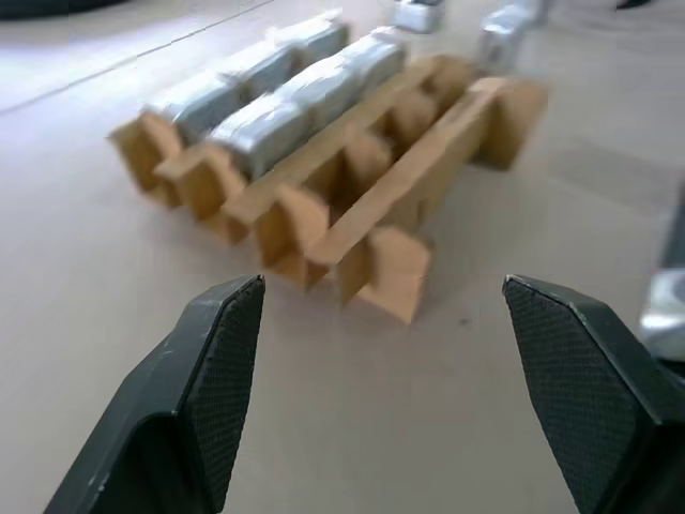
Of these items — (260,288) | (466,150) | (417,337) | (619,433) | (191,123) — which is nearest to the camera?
(619,433)

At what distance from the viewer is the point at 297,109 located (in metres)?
0.20

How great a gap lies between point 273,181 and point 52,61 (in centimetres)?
26.7

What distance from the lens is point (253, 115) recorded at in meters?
0.20

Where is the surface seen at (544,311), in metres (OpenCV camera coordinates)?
(0.041, 0.010, 0.085)

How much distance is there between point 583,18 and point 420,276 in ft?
1.36

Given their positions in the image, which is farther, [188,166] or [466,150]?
[466,150]

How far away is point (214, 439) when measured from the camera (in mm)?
67

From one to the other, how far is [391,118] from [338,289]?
116 millimetres

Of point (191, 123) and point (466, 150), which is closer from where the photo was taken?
point (191, 123)

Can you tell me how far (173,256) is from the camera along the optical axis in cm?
20.1

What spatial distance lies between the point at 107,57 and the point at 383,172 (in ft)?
0.90

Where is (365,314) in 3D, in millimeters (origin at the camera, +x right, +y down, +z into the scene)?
(10, 23, 184)

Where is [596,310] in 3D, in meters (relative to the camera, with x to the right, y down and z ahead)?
(0.045, 0.009, 0.075)

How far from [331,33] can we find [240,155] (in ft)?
0.45

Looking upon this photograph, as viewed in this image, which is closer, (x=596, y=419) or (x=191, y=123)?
(x=596, y=419)

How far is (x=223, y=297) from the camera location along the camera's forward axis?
8.1 centimetres

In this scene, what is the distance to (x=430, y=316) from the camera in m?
0.18

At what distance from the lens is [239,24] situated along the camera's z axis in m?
0.38

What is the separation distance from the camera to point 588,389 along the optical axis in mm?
69

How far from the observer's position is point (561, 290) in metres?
0.09

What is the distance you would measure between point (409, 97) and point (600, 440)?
0.662 feet

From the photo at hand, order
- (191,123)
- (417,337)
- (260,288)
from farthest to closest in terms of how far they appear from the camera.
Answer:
(191,123) > (417,337) > (260,288)
